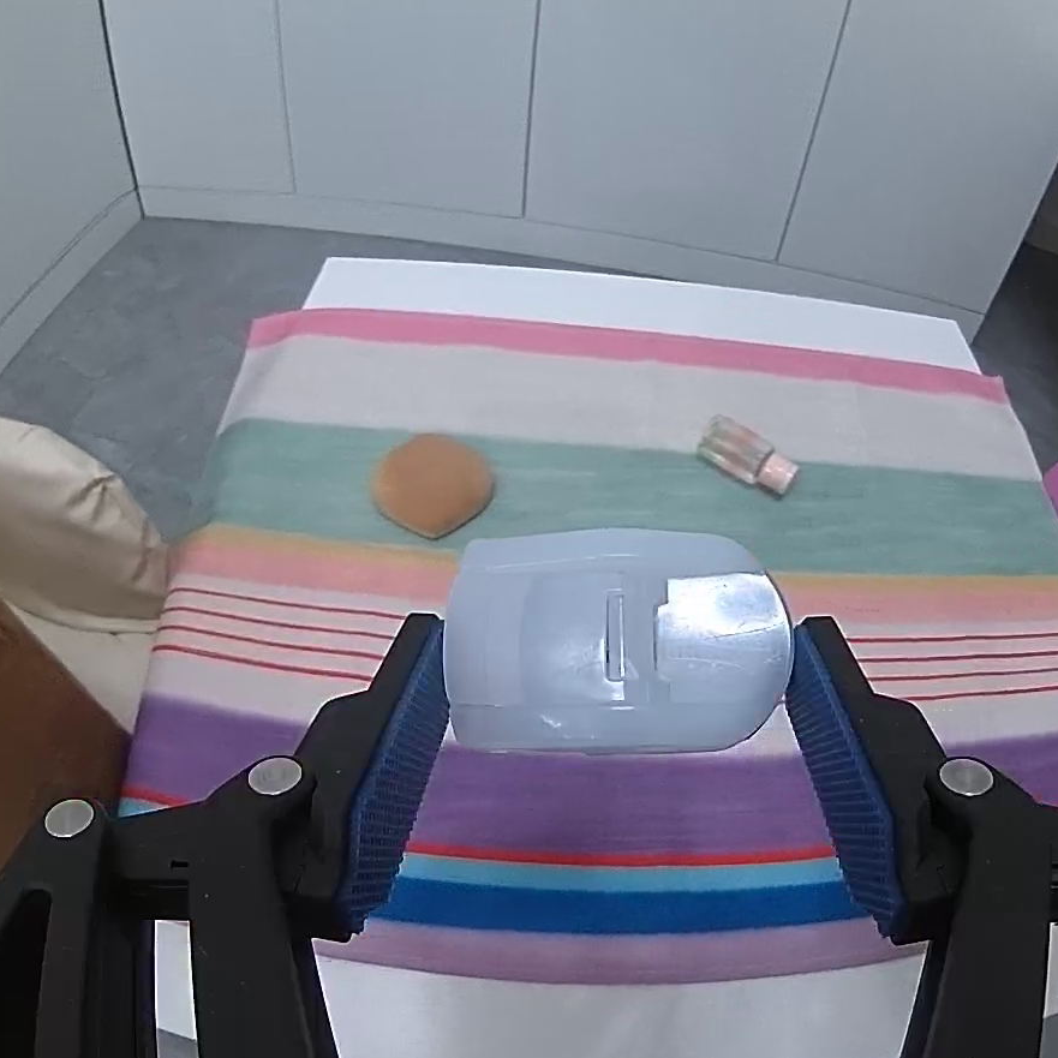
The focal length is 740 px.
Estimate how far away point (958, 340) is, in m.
0.585
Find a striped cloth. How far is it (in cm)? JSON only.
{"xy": [620, 788], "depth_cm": 31.5}
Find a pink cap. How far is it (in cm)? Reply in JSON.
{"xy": [778, 476], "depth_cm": 43.1}
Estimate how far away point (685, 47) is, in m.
1.027
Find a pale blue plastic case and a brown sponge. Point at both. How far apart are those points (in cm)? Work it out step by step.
Pale blue plastic case: pixel (616, 638), depth ≈ 10.9 cm
Brown sponge: pixel (430, 485), depth ≈ 40.2 cm
Gap across the image ≈ 10.3 cm
Depth gap = 40.2 - 10.9 = 29.3 cm
Distance = sqrt(gap across the image^2 + depth gap^2) = sqrt(10.3^2 + 29.3^2) = 31.1 cm
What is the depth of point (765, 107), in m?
1.083
